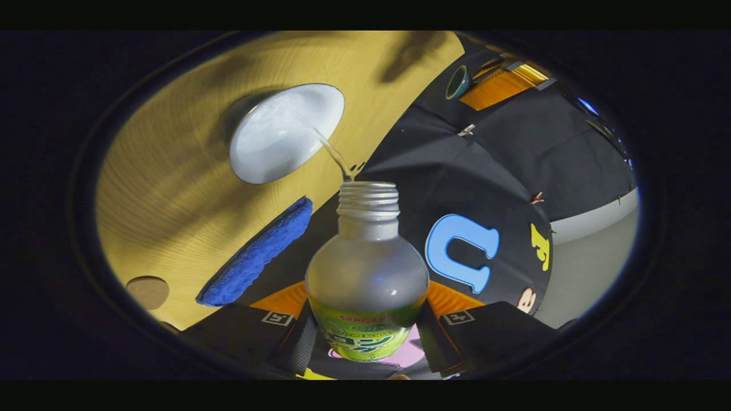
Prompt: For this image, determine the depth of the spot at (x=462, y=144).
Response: ~50.3 centimetres.

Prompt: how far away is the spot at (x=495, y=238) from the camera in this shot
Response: ~53.0 centimetres.

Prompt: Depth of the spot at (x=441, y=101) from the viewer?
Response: ~52.3 centimetres.

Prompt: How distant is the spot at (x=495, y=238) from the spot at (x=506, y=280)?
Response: ~20.4 centimetres.

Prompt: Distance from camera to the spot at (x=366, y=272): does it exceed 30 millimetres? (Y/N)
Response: Y.

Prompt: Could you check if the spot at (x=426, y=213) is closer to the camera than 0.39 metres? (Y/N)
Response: N.

